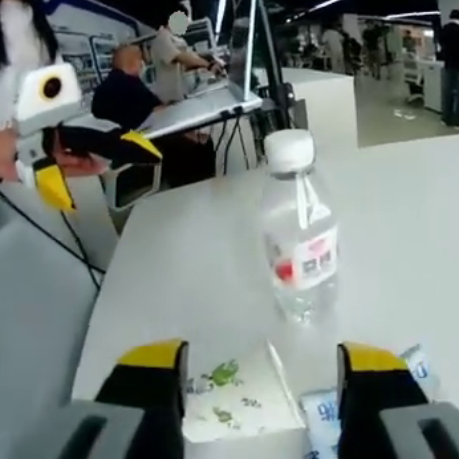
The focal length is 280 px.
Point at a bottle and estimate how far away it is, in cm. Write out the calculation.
Location: (297, 219)
Edge pixels: (263, 232), (335, 219)
Size in the image = sqrt((335 - 263)**2 + (232 - 219)**2) = 73 px
True size ~ 5.3 cm
Distance = focal length * true size / size in the image = 280 * 5.3 / 73 = 20.3 cm
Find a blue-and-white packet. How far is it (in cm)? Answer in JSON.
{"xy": [324, 421], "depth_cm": 16.6}
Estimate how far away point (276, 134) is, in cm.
18.0
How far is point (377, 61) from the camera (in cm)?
440.0
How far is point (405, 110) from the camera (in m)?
3.413
